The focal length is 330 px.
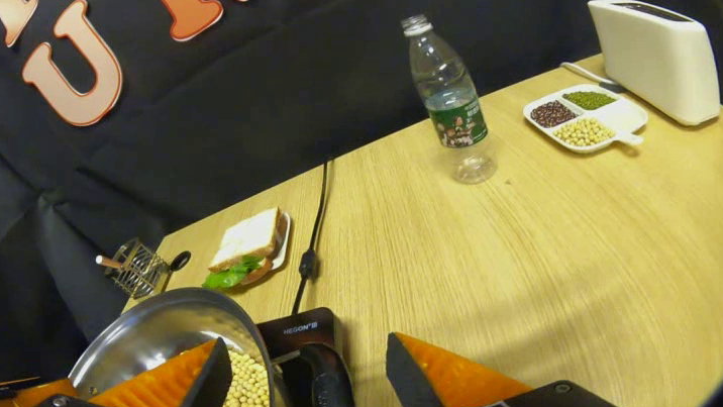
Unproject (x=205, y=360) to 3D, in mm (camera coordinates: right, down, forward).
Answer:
(-64, 78, 113)

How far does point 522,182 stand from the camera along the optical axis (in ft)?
1.175

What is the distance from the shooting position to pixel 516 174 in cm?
37.2

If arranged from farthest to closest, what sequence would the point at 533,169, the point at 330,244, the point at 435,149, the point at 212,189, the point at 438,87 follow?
the point at 212,189 → the point at 435,149 → the point at 330,244 → the point at 533,169 → the point at 438,87

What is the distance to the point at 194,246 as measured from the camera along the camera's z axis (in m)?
0.592

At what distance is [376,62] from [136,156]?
58.9 cm

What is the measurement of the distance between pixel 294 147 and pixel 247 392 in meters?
0.545

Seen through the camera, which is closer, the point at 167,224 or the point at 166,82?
the point at 166,82

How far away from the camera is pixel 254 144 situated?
2.109ft

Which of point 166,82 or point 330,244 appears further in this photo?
point 166,82

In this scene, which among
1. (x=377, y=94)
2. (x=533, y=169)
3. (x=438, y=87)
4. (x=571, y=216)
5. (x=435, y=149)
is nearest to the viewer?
(x=571, y=216)

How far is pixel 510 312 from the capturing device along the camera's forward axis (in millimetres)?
243

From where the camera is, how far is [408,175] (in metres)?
0.474

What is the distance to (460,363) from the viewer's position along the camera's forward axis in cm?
11.6

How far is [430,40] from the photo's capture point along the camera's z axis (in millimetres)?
297

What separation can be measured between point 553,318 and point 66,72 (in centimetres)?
98.1

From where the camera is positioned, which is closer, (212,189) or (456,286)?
(456,286)

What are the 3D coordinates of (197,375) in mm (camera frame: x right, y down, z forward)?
(-61, 79, 100)

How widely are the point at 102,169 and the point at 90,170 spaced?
46mm

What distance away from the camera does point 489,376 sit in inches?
4.07

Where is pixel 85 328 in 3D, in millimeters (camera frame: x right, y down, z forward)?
(-742, 411, 586)

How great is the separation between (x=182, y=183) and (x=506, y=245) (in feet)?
2.279

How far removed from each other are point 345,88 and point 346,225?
322mm
